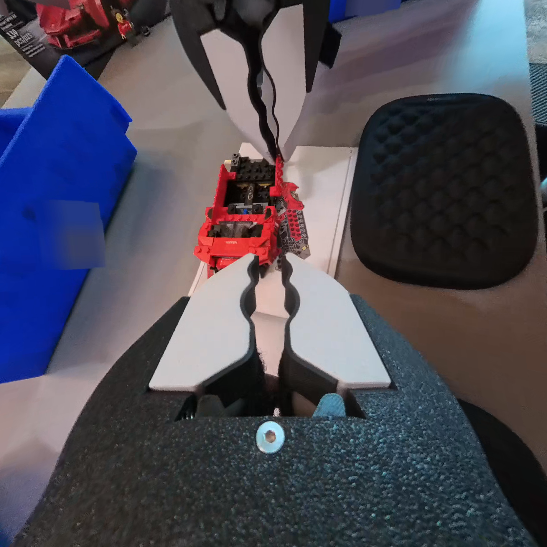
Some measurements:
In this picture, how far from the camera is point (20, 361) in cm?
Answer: 20.3 cm
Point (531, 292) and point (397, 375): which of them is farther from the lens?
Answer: point (531, 292)
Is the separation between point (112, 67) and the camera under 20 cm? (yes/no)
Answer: no
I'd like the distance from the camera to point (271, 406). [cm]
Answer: 17.7 cm
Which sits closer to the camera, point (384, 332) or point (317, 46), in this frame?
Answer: point (384, 332)
